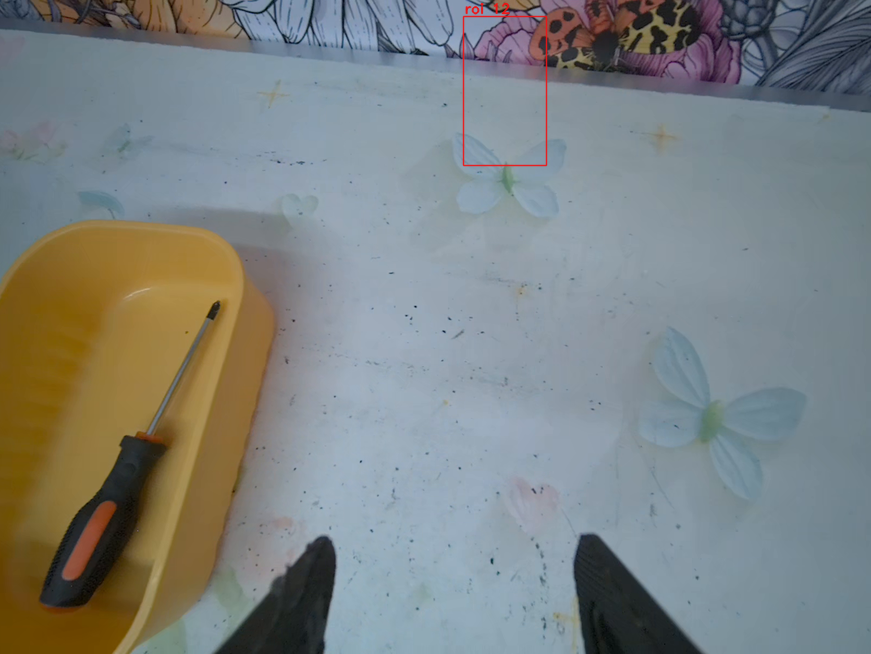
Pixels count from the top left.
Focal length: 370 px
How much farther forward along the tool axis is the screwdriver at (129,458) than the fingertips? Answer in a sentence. Projected onto the approach axis, the distance from the fingertips to the screwdriver at (129,458) comes to 12.2 centimeters.
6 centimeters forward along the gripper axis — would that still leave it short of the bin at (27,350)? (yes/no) Yes.
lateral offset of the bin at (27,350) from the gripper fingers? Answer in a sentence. I need to move sideways to line up with the bin at (27,350), and the move is 28.3 centimeters to the left.
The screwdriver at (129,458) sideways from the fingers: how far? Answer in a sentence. Relative to the jaws, the side-to-side position of the screwdriver at (129,458) is 21.2 centimeters to the left.
